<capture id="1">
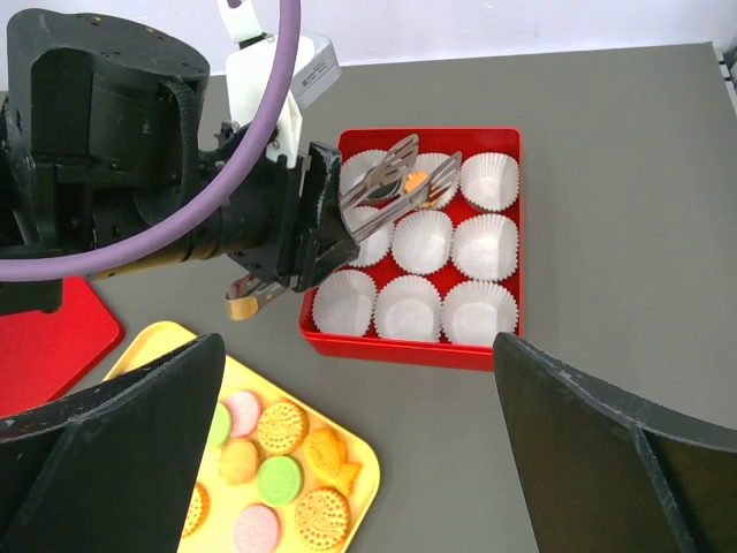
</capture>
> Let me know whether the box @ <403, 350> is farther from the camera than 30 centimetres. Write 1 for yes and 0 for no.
1
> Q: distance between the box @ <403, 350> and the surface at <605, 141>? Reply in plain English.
Straight line: 35.1 centimetres.
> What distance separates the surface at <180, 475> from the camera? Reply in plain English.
Maybe 11.4 centimetres.
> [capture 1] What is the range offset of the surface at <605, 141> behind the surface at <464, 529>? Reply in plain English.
The gap is 14.7 centimetres.
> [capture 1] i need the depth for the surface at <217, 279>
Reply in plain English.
Approximately 52.4 centimetres.
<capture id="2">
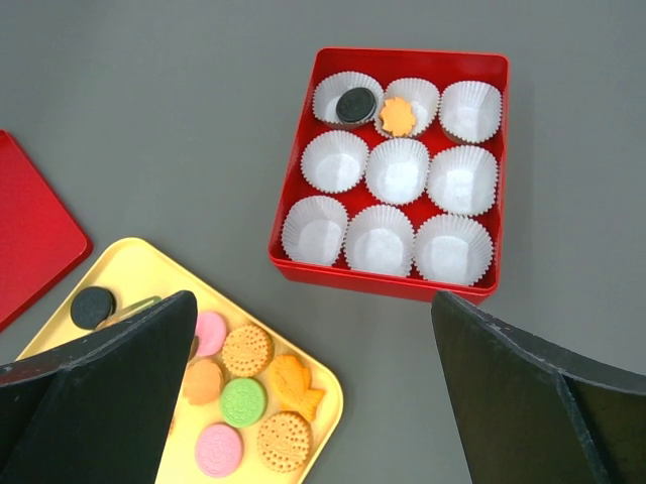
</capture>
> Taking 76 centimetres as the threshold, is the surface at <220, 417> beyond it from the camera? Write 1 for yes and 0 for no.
0
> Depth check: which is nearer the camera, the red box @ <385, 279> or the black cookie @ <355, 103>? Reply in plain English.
Closer: the red box
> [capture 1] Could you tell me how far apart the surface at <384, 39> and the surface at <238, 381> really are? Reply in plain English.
Approximately 49.6 centimetres.
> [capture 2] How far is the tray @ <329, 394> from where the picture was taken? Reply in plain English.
Roughly 35.9 centimetres.
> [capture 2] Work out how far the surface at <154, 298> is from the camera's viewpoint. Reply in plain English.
About 41.4 centimetres.
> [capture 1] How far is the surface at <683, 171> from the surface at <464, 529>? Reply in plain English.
Just about 43.6 centimetres.
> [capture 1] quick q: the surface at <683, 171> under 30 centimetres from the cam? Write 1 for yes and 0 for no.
0
